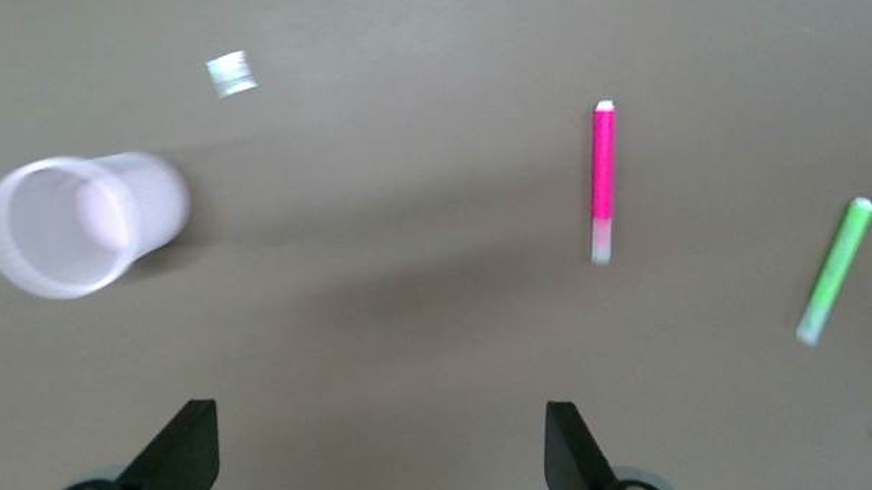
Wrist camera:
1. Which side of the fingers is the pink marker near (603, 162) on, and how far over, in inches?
Close to 6.3 in to the right.
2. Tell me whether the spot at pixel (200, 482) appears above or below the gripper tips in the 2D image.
The spot at pixel (200, 482) appears below the gripper tips in the 2D image.
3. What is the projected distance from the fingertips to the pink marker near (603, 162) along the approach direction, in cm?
29.1 cm forward.
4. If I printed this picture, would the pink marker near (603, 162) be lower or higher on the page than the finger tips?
The pink marker near (603, 162) is higher in the picture.
